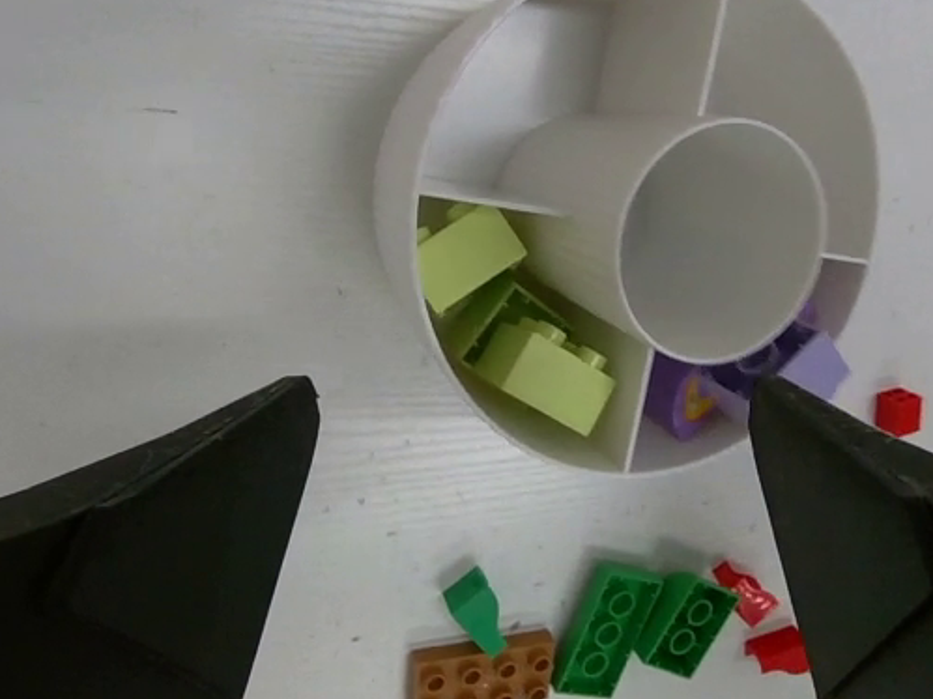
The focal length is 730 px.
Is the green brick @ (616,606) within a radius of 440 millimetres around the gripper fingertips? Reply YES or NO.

YES.

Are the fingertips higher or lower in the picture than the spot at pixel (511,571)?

Higher.

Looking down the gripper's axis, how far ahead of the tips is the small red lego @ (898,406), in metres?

0.116 metres.

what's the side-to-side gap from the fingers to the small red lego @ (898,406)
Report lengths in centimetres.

18.2 centimetres right.

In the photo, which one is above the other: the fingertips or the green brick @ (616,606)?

The fingertips.

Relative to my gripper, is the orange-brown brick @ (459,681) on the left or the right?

Left.

